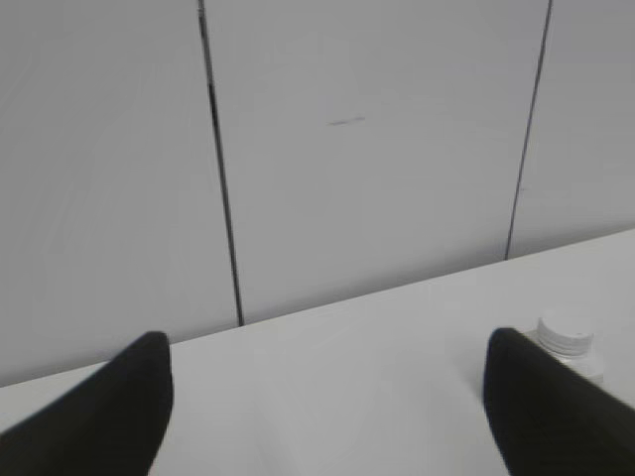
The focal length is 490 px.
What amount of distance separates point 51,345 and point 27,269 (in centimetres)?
9.7

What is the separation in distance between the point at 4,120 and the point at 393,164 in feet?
1.321

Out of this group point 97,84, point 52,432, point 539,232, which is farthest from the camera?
point 539,232

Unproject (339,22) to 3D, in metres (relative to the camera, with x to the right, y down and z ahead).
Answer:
(0.020, -0.207, 0.500)

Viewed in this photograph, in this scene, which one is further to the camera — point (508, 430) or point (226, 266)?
point (226, 266)

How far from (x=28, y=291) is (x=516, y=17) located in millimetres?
612

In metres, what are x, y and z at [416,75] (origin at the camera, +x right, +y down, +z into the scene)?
(0.109, -0.170, 0.558)

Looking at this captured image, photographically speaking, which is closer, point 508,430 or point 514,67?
point 508,430

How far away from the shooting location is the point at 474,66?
0.579 metres

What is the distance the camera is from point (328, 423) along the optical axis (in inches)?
18.24

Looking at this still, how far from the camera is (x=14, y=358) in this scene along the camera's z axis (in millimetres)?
526

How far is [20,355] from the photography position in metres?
0.527

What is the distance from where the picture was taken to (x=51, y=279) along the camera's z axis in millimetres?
505

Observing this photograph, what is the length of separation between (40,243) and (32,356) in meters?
0.137

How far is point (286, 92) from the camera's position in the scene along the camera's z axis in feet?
1.679

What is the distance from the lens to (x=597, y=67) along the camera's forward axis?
63.9cm

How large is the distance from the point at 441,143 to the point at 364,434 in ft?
1.155

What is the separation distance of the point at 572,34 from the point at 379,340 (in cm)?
44.2

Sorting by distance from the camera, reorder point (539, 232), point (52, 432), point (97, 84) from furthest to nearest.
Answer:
1. point (539, 232)
2. point (97, 84)
3. point (52, 432)

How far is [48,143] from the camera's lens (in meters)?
0.453

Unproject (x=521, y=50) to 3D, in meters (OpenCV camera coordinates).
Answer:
(0.241, -0.210, 0.591)

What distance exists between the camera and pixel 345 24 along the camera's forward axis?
1.651ft

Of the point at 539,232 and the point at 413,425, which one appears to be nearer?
the point at 413,425
